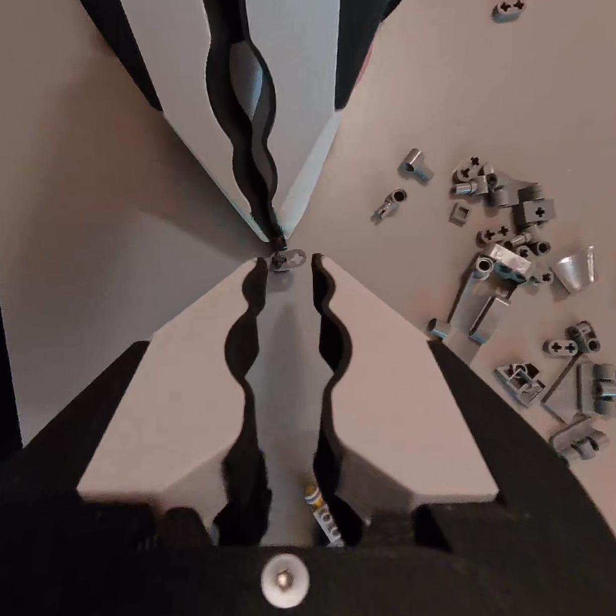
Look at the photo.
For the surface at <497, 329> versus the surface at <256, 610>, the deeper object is the surface at <497, 329>.
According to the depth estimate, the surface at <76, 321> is 16.6cm from the camera.
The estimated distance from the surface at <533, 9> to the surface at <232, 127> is 17.8cm.
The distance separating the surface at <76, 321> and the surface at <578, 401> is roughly 23.6cm.
